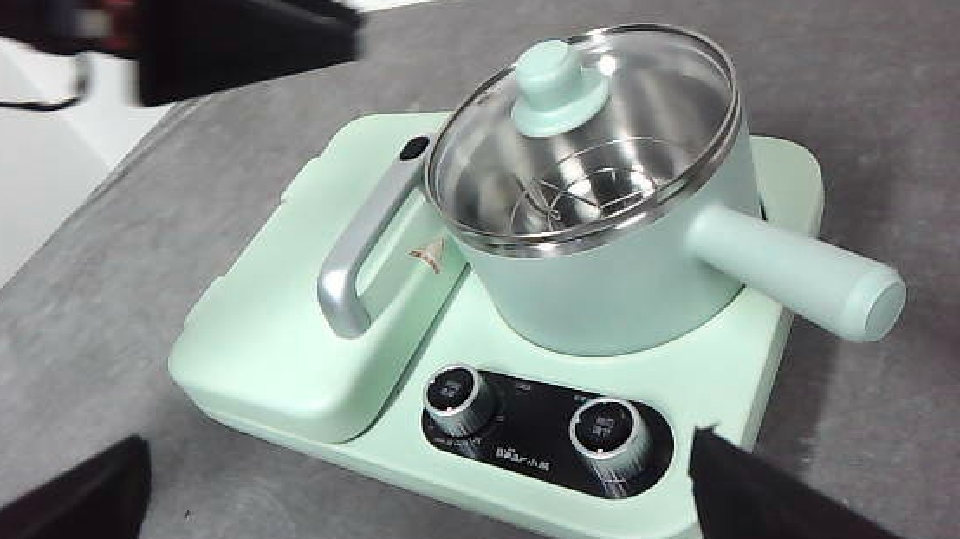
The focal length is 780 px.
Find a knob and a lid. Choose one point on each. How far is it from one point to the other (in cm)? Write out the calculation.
Knob: pixel (458, 394), depth ~ 39.5 cm
Lid: pixel (541, 174), depth ~ 40.5 cm
Difference in the image plane ~ 12.1 cm
Depth difference = 40.5 - 39.5 = 1.0 cm
Straight-line distance = sqrt(difference in the image plane**2 + depth difference**2) = sqrt(12.1**2 + 1.0**2) = 12.1 cm
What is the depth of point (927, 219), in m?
0.435
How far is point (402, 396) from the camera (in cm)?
43.6
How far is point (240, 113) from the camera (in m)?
0.935
